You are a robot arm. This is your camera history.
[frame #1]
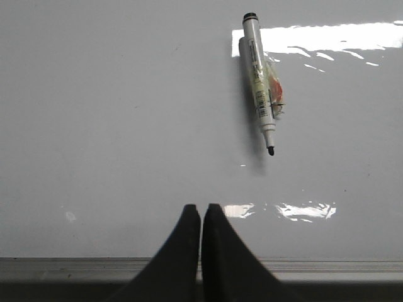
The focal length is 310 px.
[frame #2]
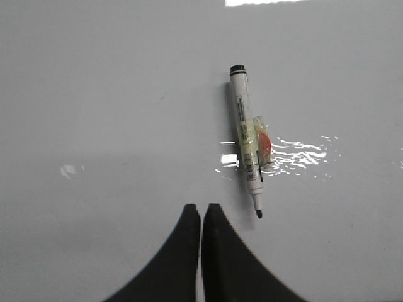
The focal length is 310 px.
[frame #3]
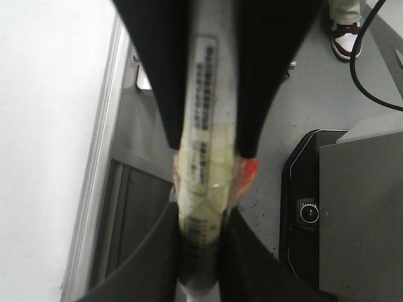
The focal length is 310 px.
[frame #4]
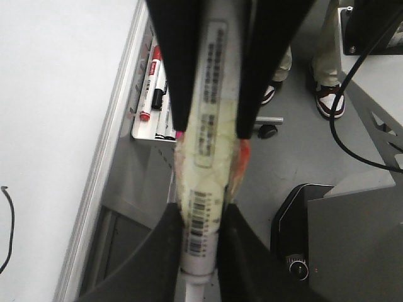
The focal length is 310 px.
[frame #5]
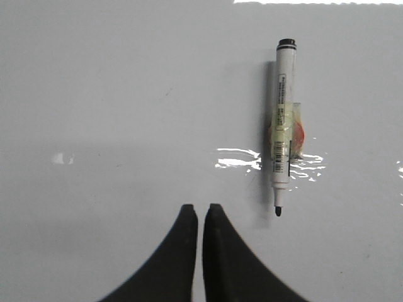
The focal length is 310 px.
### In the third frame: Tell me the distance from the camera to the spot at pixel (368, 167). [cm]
Looks like 62.7 centimeters.

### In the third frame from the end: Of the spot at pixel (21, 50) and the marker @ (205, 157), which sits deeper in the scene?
The spot at pixel (21, 50) is the farther one.

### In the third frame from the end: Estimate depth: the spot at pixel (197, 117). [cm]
The depth is 7.6 centimeters.

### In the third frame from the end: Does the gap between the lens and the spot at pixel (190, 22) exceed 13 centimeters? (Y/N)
N

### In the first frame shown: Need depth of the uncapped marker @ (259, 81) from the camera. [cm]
Close to 27.6 centimeters.

